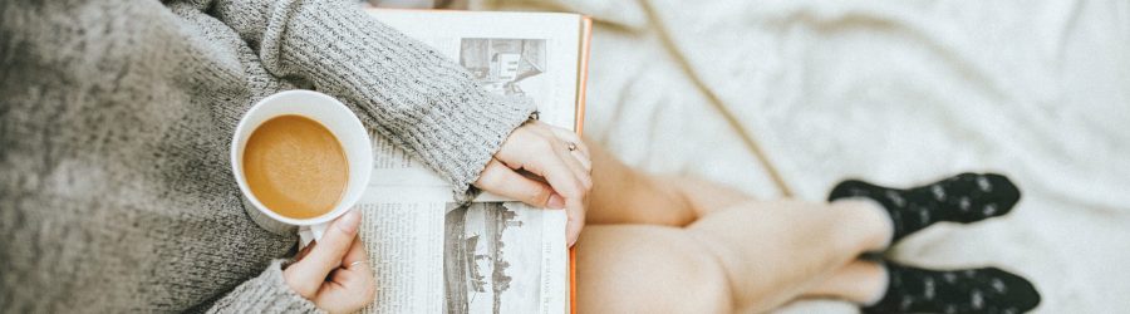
Query: Measure the width of the white ceramic mug from the image. Report lengths in centimeters. Roughly is fine. Leave out the unit.
Result: 9
Query: I want to know how far the white ceramic mug is from the camera. Report lengths in centimeters. Roughly is fine. Leave out the unit.
Result: 68
Query: please estimate depth for the black sock @ x=938, y=201
Report lengths in centimeters. Roughly is fine. Leave out the unit.
Result: 108
